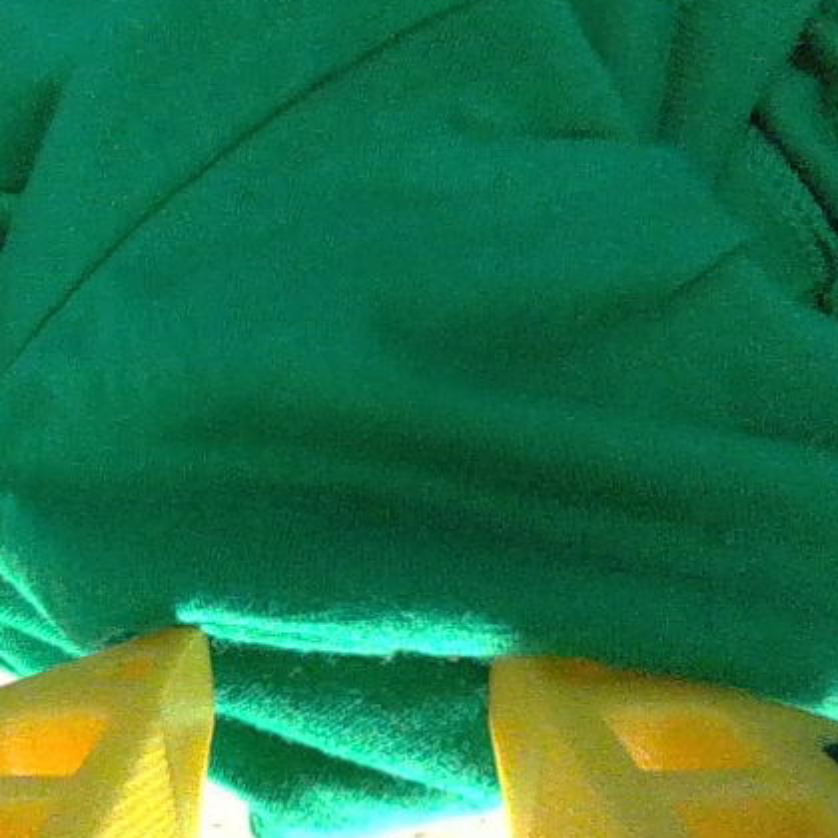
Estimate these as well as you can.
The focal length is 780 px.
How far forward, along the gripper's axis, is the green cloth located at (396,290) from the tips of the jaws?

0.018 m

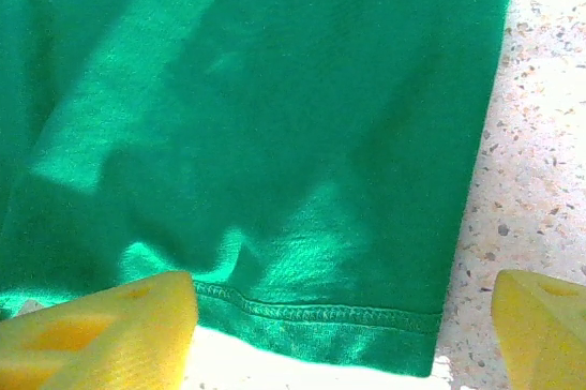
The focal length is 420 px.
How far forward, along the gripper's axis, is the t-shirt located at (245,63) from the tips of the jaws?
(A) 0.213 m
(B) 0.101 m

B

